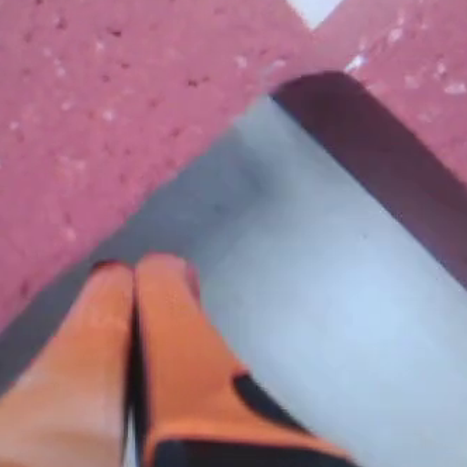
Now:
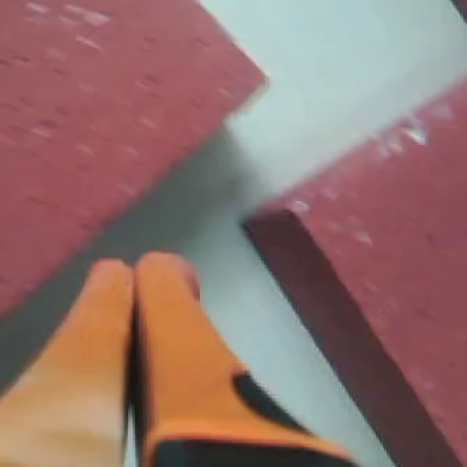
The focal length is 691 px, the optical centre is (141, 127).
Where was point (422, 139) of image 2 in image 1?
out of view
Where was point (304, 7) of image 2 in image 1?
out of view
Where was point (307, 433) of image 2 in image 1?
on the gripper
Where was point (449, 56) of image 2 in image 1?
out of view
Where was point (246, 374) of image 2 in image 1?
on the gripper
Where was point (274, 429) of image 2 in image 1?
on the gripper
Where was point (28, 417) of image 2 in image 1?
on the gripper
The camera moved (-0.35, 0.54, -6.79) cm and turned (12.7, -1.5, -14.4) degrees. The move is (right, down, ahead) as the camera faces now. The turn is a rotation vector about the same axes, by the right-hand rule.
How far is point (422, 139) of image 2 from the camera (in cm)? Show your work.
In image 1: out of view, so can't triangulate
Depth by eye ≈ 20.6 cm
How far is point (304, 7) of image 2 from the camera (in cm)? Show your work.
In image 1: out of view, so can't triangulate
Depth by eye ≈ 26.7 cm
